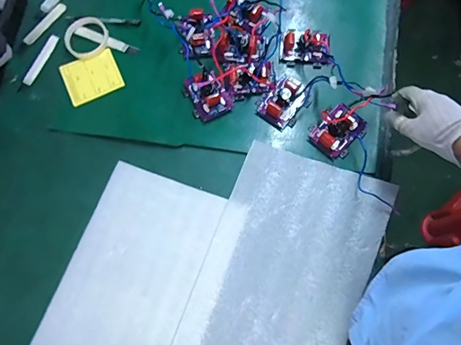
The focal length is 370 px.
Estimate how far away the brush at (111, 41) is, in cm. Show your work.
Opposite edges: (76, 29), (135, 52)
True size across the view ~ 13.0 cm
Size in pixels = sqrt((135 - 76)**2 + (52 - 29)**2) = 63 px
Distance = focal length * true size / size in pixels = 370 * 13.0 / 63 = 76.3 cm
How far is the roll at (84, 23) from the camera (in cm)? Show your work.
Opposite edges: (63, 38), (109, 38)
True size across the view ~ 9.2 cm
Size in pixels = 109 - 63 = 46 px
Distance = focal length * true size / size in pixels = 370 * 9.2 / 46 = 74.0 cm
